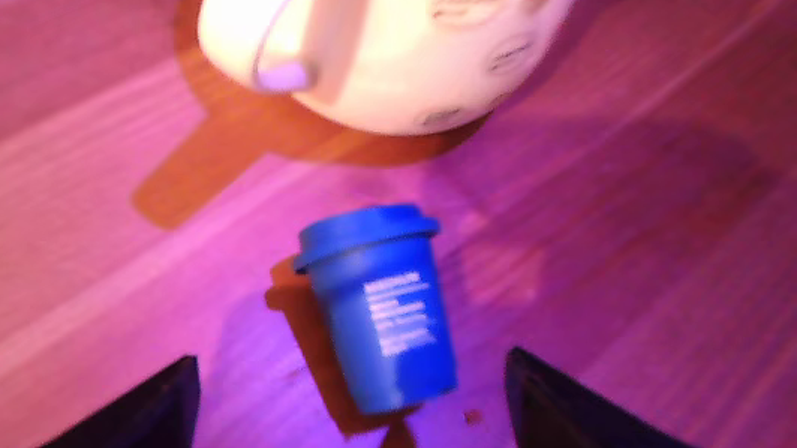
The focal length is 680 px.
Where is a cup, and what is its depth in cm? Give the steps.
Location: (366, 258)
Edges: (362, 209), (386, 410)
Size in pixels = √((386 - 362)² + (410 - 209)²) = 202 px
True size ≈ 4.3 cm
Depth = focal length · true size / size in pixels = 680 · 4.3 / 202 = 14.5 cm
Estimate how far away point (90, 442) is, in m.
0.096
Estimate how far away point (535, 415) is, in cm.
11.4
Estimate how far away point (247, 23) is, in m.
0.120
